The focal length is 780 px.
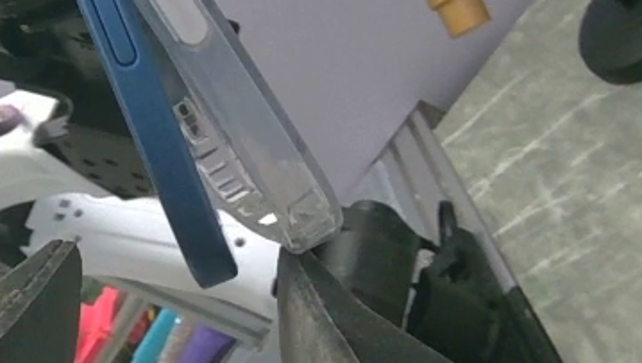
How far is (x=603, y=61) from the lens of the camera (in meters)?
0.552

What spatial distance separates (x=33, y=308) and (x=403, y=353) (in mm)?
50

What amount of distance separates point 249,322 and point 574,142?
0.436 metres

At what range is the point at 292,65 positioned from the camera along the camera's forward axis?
745 mm

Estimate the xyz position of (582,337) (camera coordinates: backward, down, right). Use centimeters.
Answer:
(-48.1, 9.0, 14.9)

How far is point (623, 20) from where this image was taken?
0.550 m

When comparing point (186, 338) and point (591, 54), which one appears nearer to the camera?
point (591, 54)

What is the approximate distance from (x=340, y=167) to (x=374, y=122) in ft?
0.197

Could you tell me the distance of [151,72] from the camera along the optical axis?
11.7cm

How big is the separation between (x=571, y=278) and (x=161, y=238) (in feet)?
0.847

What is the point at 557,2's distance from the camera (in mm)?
661

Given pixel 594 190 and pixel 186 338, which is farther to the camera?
pixel 186 338

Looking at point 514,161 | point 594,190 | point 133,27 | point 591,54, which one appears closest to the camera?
point 133,27

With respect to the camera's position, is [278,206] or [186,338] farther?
[186,338]

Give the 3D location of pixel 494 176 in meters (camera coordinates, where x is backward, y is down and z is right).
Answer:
(-0.631, -0.005, 0.131)

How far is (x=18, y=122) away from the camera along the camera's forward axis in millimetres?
389

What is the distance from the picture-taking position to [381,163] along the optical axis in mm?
799

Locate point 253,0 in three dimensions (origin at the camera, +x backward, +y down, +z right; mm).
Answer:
(-704, -165, -64)

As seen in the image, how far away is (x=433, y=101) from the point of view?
2.571ft

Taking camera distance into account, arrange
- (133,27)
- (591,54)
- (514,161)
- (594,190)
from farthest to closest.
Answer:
(514,161) → (591,54) → (594,190) → (133,27)

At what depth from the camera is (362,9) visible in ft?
2.374

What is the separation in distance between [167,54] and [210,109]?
11 millimetres

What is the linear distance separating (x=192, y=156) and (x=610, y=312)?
1.318ft
